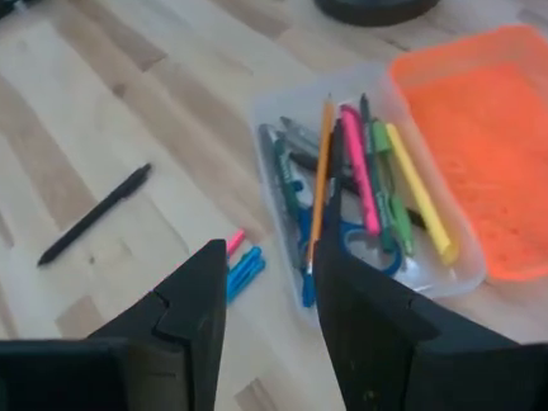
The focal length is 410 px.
how far the pink pen seen at (352, 123) from gripper fingers
Approximately 29.4 centimetres.
